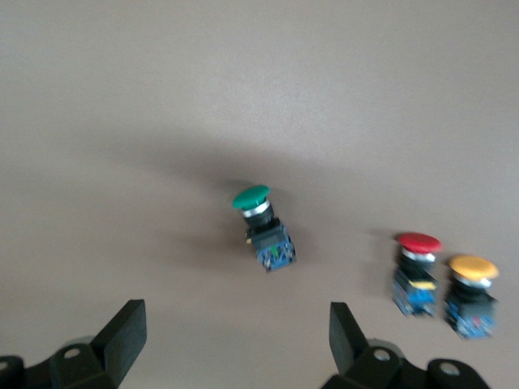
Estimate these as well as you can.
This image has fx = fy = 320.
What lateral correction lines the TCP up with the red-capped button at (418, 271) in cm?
17cm to the right
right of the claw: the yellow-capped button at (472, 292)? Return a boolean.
True
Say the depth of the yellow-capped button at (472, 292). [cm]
32cm
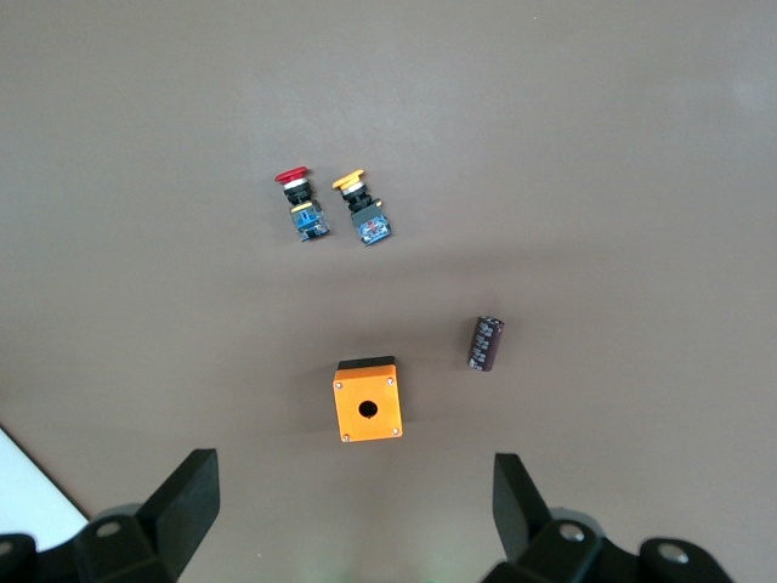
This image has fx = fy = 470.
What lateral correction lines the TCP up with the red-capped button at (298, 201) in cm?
9cm to the left
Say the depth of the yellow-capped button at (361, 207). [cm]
52cm
